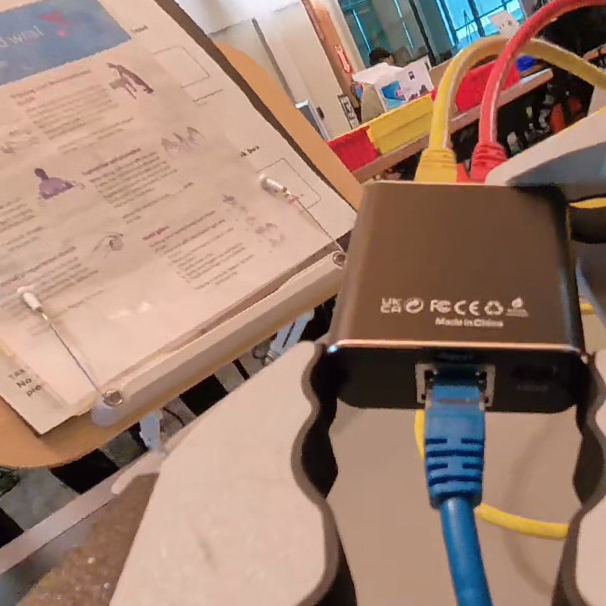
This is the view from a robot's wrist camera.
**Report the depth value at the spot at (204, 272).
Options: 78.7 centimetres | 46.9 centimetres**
46.9 centimetres

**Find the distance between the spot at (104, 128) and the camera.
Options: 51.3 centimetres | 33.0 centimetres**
51.3 centimetres

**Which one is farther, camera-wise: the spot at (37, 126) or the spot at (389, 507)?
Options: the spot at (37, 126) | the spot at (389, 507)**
the spot at (37, 126)

